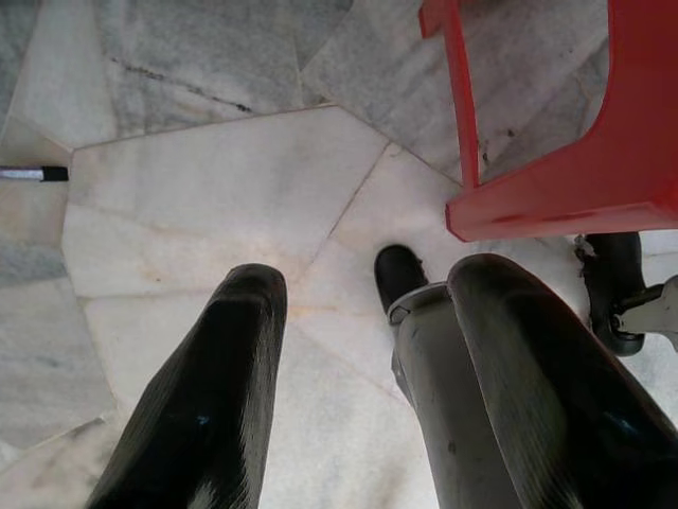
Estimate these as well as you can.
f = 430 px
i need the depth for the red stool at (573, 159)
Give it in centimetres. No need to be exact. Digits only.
28
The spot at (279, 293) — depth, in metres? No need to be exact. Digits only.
0.10
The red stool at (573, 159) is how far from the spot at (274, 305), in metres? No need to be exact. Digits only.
0.26
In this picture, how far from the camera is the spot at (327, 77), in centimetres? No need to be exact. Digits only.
62
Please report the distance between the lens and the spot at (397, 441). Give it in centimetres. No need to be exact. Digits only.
67
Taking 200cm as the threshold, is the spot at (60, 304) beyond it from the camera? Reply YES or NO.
NO
